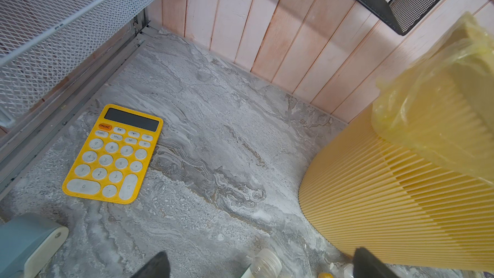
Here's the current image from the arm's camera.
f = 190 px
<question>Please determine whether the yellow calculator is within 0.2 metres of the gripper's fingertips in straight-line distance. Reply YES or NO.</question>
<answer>NO</answer>
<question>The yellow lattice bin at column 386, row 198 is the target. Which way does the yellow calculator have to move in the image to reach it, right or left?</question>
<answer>right</answer>
